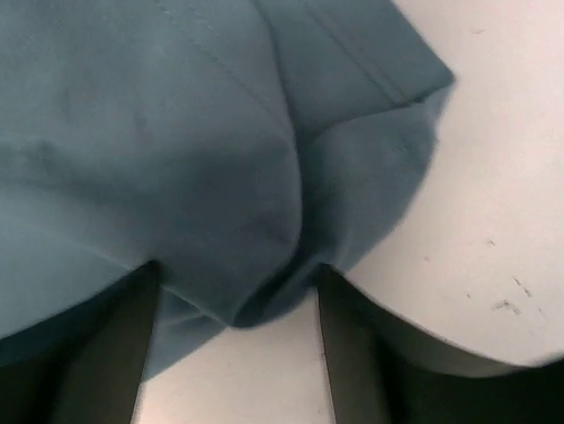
Along the viewing direction, how far away is point column 139, row 16 (mm)?
135
Tell me how far into the scene point column 112, row 336 sits, measured from the camera. Use mm.
97
From the camera, how far is point column 410, row 222 (mm)?
186
